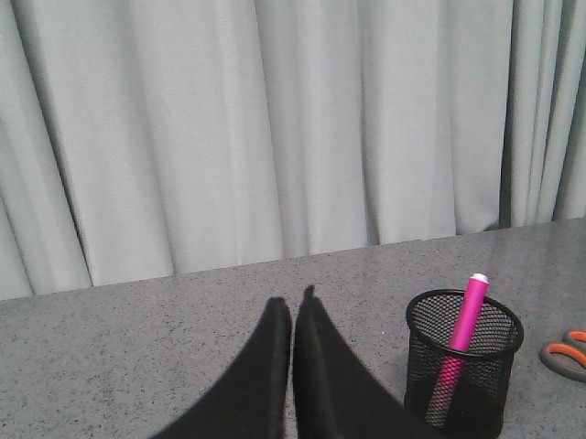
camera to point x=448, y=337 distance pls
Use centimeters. It's about 40.9 cm away.
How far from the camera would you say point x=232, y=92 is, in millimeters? Approximately 547 mm.
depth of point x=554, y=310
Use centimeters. Roughly 53.9 cm from the viewpoint.
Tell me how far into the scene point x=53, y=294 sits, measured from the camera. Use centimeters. It's roughly 59.6 cm from the lens.
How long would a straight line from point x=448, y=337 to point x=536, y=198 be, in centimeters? Best guess: 47.1 cm.
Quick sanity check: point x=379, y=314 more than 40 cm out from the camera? yes
